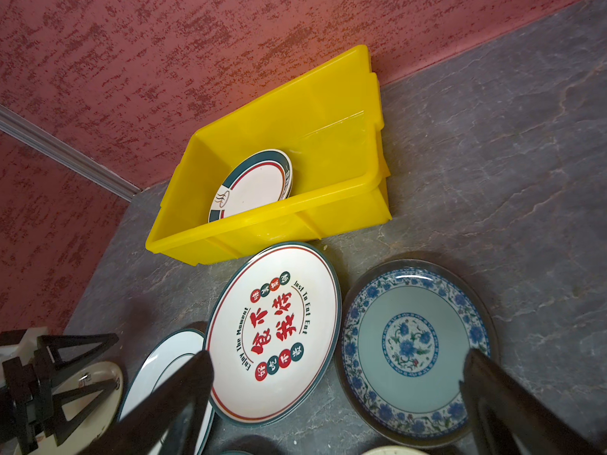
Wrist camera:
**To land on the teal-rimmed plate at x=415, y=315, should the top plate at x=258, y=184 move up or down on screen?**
down

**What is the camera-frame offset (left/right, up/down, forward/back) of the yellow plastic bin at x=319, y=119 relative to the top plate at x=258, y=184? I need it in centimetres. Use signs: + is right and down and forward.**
+11.1, -10.8, -0.8

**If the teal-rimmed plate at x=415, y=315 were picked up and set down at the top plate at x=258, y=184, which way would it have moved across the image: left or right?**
left

